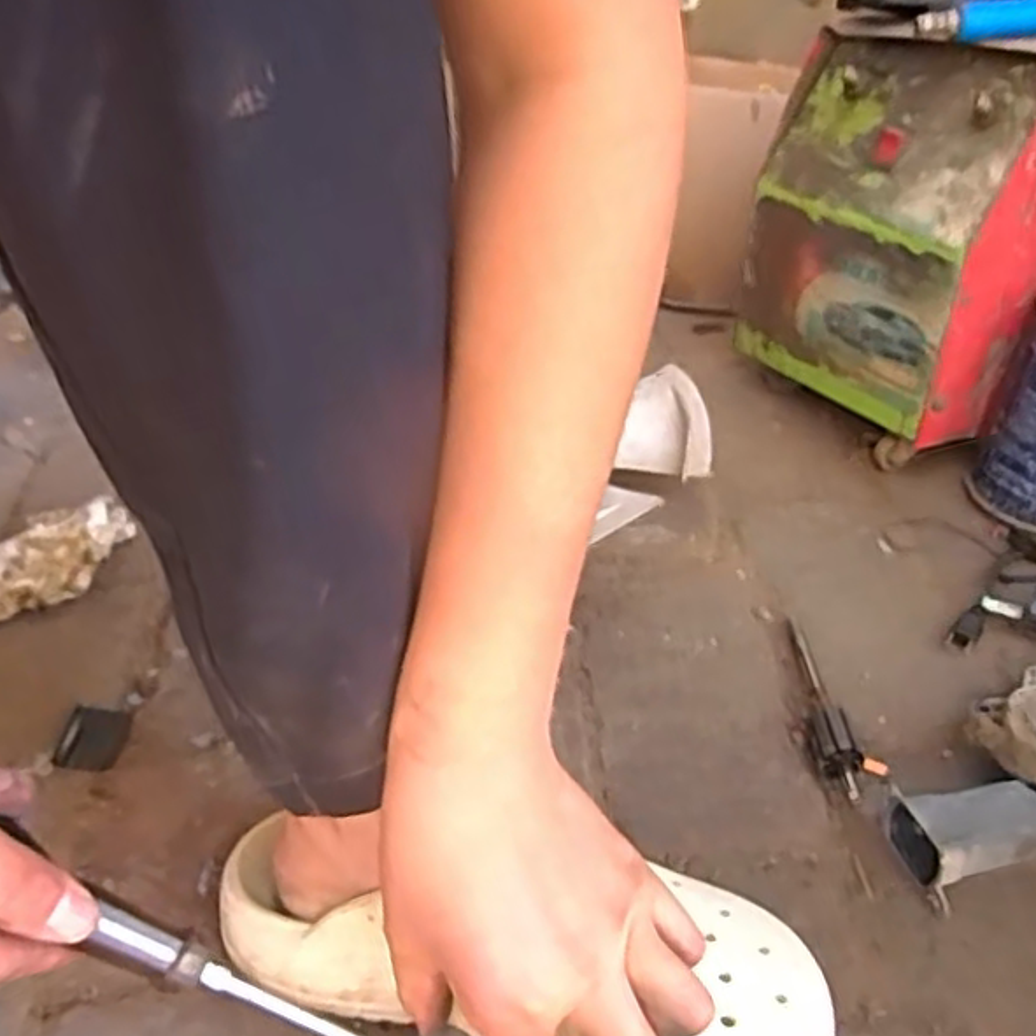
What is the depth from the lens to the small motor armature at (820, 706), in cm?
55.8
